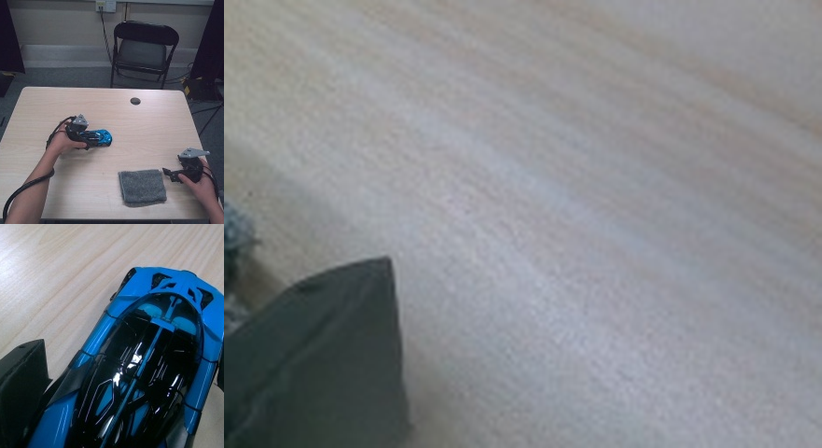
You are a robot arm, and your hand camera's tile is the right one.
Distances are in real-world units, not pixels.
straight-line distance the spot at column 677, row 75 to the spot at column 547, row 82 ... 2.2 cm.
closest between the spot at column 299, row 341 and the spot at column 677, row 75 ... The spot at column 299, row 341.
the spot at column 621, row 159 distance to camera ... 11.8 cm.
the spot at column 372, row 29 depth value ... 14.0 cm.
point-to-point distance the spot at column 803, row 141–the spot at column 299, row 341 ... 8.1 cm.
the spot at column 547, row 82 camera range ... 12.8 cm.
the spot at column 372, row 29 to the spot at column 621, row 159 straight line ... 5.2 cm.
